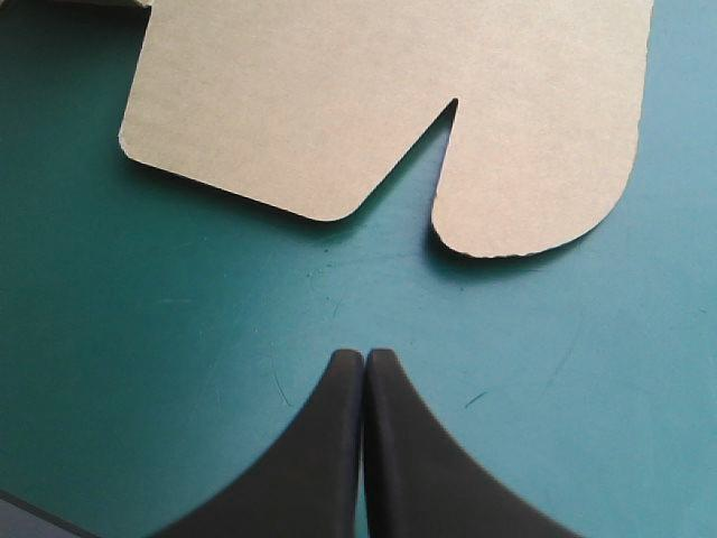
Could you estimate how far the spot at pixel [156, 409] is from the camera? 22.6 cm
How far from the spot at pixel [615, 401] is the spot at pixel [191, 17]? 29.8 cm
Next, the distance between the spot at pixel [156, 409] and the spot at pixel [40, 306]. 7.2 cm
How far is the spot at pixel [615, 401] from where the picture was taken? 23.2 cm
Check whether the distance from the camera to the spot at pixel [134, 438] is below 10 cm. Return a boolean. false
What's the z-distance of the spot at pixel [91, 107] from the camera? 29.4 cm
